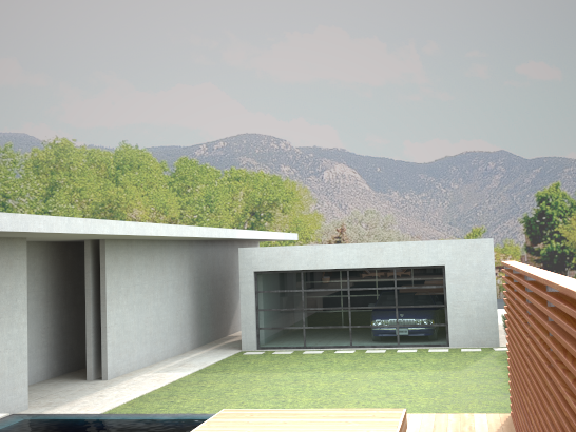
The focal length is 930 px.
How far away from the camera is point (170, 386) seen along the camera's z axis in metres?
18.8

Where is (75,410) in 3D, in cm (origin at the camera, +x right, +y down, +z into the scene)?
(-360, 329, 1596)

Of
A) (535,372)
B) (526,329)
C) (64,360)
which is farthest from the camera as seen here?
(64,360)

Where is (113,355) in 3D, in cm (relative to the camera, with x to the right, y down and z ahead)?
(-377, 301, 2029)

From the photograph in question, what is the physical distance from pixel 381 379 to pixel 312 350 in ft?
21.3

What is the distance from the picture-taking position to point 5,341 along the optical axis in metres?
15.5

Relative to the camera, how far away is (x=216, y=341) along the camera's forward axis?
92.7 feet

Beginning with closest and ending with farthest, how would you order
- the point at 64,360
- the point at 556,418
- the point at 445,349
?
the point at 556,418 < the point at 64,360 < the point at 445,349

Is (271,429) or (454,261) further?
(454,261)

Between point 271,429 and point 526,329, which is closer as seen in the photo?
point 526,329

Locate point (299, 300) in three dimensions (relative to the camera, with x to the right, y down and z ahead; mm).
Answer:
(293, 2287, 25443)

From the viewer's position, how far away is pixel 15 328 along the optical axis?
15.9 meters

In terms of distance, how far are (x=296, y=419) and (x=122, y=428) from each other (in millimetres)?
2356

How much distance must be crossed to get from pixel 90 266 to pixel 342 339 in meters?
7.97

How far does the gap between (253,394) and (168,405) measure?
1.73 meters

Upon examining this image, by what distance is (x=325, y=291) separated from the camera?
83.1ft

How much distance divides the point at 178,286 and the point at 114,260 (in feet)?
15.7

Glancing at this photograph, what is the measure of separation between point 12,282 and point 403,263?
11.9 metres

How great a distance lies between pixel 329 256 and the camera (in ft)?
82.6

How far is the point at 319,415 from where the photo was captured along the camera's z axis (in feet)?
32.2

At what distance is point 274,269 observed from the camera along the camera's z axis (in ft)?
83.5

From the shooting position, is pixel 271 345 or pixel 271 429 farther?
pixel 271 345

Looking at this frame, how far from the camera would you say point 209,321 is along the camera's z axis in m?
28.1
